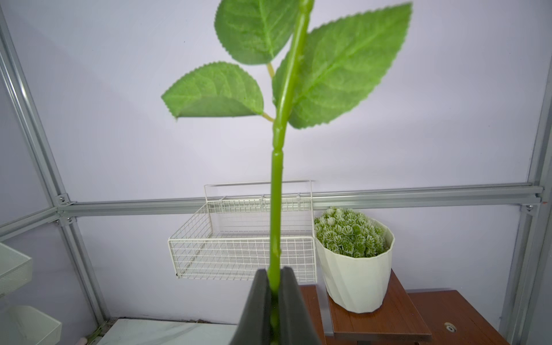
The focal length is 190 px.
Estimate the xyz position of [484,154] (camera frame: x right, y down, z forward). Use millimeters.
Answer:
(428, -26, 391)

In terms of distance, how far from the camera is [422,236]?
1.475 feet

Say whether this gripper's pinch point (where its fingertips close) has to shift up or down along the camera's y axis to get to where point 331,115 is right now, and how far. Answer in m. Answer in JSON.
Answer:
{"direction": "up", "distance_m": 0.068}

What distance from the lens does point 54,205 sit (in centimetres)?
57.1

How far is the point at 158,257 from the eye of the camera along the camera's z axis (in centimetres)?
58.9

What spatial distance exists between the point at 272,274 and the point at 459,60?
1.657ft

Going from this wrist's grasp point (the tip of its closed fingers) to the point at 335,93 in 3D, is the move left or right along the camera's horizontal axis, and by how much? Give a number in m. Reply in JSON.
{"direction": "right", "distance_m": 0.021}

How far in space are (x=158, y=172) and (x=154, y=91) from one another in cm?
19.1

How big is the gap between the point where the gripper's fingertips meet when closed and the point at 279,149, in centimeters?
6.1

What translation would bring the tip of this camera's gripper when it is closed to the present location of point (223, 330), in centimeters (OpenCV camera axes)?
(-15.0, 40.9, 49.3)

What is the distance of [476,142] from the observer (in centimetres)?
38.8

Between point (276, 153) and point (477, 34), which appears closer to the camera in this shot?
point (276, 153)

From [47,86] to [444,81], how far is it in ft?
3.098

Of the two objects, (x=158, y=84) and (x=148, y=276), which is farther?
(x=148, y=276)

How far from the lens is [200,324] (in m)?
0.614

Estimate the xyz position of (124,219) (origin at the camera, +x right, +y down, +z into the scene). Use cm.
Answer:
(-44.3, 14.1, 57.8)

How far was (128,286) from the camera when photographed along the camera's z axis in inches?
25.30

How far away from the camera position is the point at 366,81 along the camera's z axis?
2.45 inches

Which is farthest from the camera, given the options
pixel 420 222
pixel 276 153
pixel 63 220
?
pixel 63 220

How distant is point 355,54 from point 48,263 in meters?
0.898

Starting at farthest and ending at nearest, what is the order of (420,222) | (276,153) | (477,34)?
(420,222) → (477,34) → (276,153)

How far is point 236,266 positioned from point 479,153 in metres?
0.611

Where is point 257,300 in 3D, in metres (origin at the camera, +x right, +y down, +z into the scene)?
(-0.006, 0.046, 0.072)

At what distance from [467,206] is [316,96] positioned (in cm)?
55.1

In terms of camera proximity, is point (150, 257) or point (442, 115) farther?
point (150, 257)

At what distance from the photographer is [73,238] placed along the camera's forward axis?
60.7cm

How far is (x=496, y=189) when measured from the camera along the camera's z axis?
1.289ft
